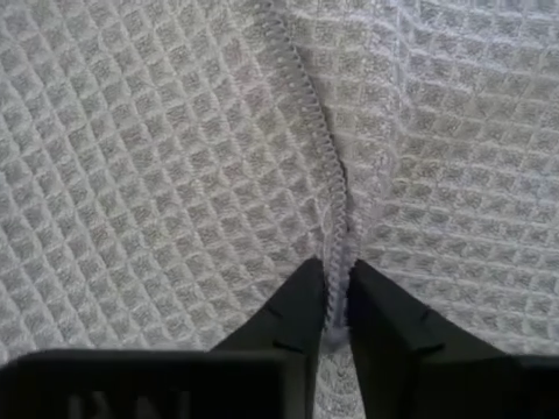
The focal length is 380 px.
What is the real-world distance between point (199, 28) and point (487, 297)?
0.118m

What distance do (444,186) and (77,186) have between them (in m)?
0.114

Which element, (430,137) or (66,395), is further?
(430,137)

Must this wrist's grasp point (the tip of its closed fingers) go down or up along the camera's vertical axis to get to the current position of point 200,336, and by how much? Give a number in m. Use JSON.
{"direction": "down", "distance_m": 0.019}

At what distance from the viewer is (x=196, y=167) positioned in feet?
0.384

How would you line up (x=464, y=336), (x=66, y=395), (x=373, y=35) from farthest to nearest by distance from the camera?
(x=373, y=35) → (x=464, y=336) → (x=66, y=395)

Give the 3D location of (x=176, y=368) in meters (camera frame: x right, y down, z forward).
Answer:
(-0.009, 0.015, 0.035)

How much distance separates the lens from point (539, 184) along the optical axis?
4.35 inches

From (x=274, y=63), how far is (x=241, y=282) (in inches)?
2.60

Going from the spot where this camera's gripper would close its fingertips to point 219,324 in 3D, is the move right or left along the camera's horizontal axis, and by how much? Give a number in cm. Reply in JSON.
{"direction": "left", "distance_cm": 3.5}

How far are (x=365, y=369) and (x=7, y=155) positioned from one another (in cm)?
12.1

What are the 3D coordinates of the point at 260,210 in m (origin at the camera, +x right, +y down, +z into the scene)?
(-0.006, 0.000, 0.115)

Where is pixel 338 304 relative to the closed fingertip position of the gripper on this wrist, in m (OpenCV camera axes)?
(0.000, 0.006, -0.005)

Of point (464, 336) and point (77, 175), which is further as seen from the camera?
point (77, 175)

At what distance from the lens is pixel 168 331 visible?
0.119 m

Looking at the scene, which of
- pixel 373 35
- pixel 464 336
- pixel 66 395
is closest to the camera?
pixel 66 395

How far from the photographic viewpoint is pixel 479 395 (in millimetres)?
40

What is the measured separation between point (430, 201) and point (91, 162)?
0.347ft

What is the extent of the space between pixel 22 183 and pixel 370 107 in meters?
0.109

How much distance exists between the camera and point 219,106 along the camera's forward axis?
0.375 feet

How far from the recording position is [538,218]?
111mm

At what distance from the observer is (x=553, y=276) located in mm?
111

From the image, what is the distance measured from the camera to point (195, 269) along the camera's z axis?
0.118 meters

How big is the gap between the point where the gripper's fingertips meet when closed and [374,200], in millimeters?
26

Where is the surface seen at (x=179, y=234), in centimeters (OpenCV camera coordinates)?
(-3.1, 0.8, 11.9)

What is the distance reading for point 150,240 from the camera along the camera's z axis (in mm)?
120
